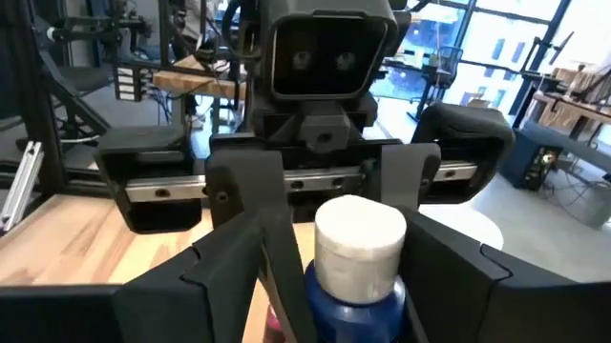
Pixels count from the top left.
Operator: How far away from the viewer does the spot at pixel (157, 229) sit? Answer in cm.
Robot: 15.2 cm.
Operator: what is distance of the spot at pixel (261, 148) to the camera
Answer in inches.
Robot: 5.3 in.
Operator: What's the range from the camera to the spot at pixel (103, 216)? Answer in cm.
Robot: 55.4 cm.
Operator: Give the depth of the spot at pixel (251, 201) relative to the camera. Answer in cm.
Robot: 11.5 cm.
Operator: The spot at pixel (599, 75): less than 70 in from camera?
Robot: No.
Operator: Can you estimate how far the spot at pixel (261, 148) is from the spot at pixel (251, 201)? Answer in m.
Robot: 0.028 m.
